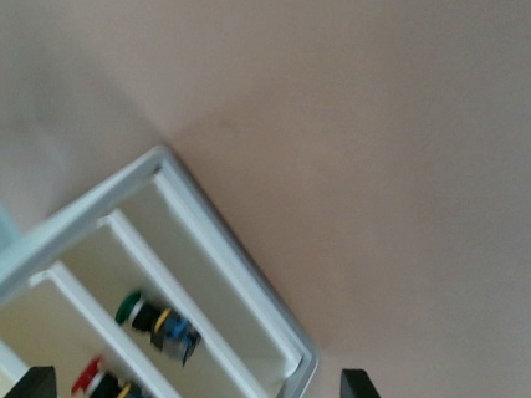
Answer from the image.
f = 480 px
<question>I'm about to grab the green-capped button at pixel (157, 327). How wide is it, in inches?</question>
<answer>roughly 1.4 in</answer>
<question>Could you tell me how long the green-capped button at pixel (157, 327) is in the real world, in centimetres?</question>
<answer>roughly 8.0 cm</answer>
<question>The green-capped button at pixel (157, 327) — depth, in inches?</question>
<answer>roughly 17.1 in</answer>
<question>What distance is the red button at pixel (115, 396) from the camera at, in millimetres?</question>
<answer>roughly 416 mm</answer>
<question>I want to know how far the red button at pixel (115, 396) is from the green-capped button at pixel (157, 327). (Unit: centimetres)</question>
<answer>roughly 6.7 cm</answer>
